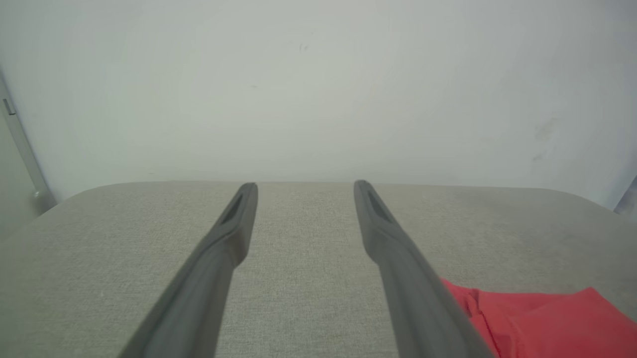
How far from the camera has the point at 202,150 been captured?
617 mm

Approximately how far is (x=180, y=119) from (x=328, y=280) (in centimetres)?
52.3

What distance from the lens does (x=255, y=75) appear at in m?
0.56

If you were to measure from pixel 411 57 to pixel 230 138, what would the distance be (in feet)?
1.57

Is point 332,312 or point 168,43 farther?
point 168,43

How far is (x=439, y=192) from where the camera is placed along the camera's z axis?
0.49 m

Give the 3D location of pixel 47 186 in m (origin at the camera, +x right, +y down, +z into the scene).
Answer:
(-0.720, 0.044, 0.611)

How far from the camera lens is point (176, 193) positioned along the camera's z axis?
0.42 m

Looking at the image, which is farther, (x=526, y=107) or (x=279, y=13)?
(x=526, y=107)

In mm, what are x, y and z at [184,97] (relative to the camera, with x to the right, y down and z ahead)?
(-308, -167, 559)

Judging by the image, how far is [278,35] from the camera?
20.80 inches

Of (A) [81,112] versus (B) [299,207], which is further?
(A) [81,112]

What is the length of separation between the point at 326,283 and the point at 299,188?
22.7 cm

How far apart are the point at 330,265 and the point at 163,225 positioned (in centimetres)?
23.2

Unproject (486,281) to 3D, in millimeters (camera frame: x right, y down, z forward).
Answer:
(196, 130, 278)

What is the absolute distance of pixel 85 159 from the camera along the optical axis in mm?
594

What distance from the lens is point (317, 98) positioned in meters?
0.59

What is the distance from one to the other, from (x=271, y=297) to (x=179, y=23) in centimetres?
55.6

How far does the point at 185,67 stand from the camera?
1.747ft

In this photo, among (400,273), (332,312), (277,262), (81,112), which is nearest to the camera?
(400,273)

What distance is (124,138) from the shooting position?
58.3 centimetres

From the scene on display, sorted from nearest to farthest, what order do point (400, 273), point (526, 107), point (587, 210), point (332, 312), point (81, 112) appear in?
point (400, 273)
point (332, 312)
point (587, 210)
point (81, 112)
point (526, 107)

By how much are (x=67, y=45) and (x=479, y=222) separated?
870 millimetres
